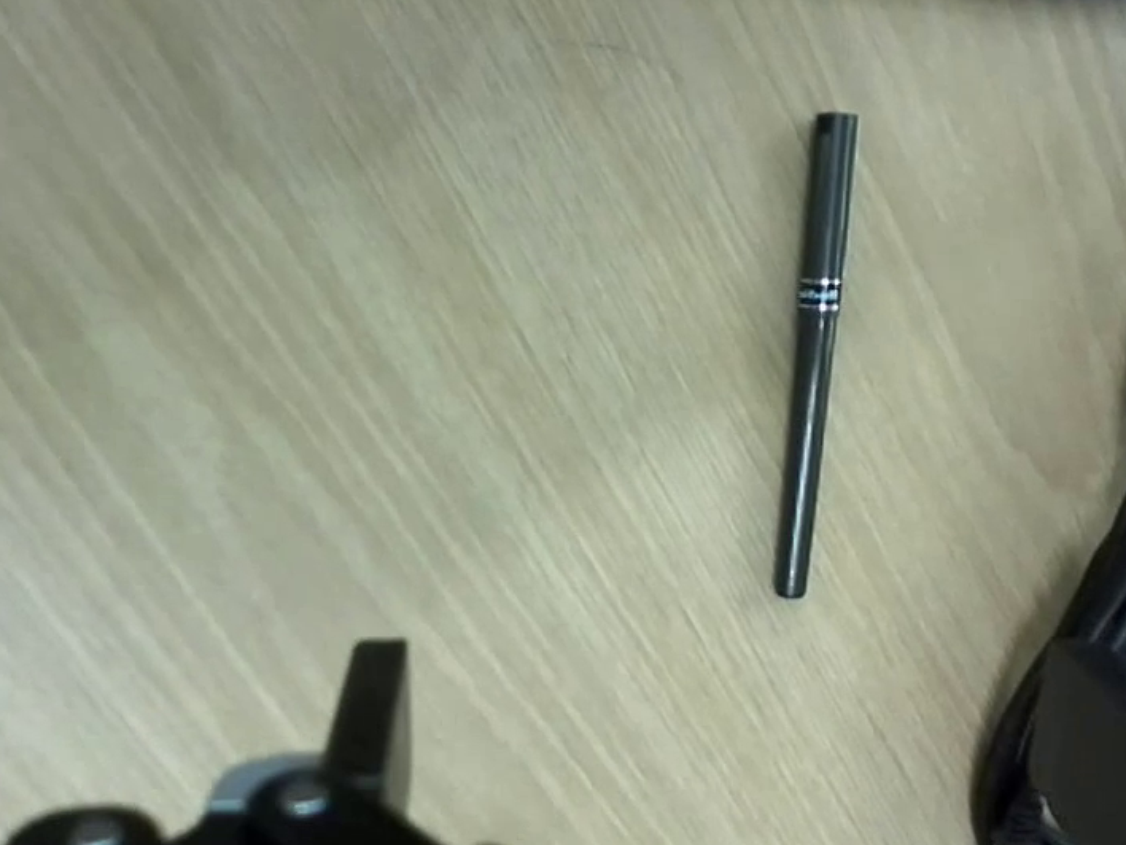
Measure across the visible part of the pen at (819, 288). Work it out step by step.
Real size ~ 13.3 cm
Endpoints: (791, 598), (836, 113)
Apparent size = sqrt((836 - 791)**2 + (598 - 113)**2) = 487 px
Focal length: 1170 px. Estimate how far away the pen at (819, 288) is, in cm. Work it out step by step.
Distance = focal length * real size / apparent size = 1170 * 13.3 / 487 = 32.0 cm
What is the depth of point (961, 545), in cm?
35.3
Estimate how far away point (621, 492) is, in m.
0.327
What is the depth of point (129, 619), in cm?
30.8
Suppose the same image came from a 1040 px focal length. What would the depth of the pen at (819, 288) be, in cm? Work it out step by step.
Distance = focal length * real size / apparent size = 1040 * 13.3 / 487 = 28.4 cm
